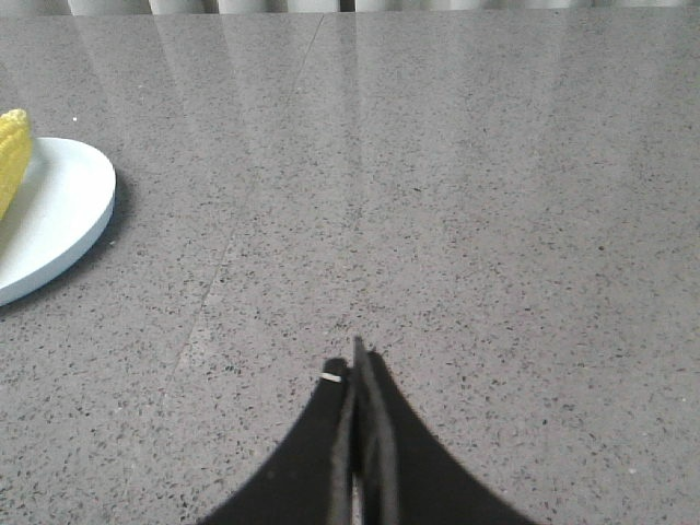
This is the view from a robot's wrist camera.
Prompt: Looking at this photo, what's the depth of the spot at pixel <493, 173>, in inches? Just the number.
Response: 15.6

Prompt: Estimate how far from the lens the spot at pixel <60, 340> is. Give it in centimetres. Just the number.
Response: 30.2

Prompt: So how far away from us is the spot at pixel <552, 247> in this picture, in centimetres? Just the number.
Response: 33.4

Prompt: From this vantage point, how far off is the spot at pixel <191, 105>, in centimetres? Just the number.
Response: 50.1

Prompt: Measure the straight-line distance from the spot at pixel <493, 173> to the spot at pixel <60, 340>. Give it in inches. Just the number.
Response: 11.9

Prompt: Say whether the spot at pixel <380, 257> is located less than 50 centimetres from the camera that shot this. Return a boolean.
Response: true

